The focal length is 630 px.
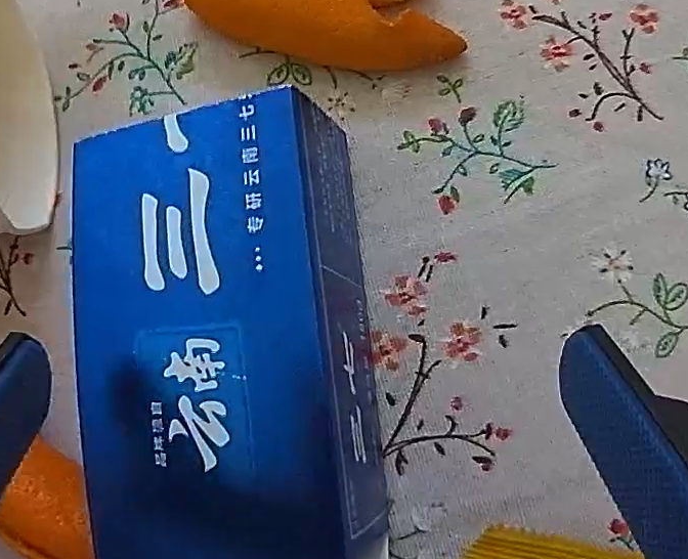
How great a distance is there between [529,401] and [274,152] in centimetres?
9.1

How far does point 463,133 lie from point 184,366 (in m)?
0.101

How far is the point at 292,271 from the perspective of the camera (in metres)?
0.129

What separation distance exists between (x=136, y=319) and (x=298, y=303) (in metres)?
0.035

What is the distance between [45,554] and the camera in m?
0.141

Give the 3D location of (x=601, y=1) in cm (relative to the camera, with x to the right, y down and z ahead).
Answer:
(8.6, -8.7, 18.0)

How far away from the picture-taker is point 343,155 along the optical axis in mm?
169

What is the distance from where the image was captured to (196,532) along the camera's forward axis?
0.120m

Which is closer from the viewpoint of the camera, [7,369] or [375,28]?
[7,369]

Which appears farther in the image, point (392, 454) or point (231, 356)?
point (392, 454)

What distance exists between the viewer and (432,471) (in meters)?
0.158

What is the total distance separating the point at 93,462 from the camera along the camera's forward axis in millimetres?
127

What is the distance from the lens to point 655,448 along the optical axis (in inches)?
3.19

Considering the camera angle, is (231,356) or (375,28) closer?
(231,356)

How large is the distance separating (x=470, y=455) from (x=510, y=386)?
20 millimetres

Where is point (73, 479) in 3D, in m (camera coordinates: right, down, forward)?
(-0.068, 0.055, 0.148)

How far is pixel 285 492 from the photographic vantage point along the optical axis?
0.120 m
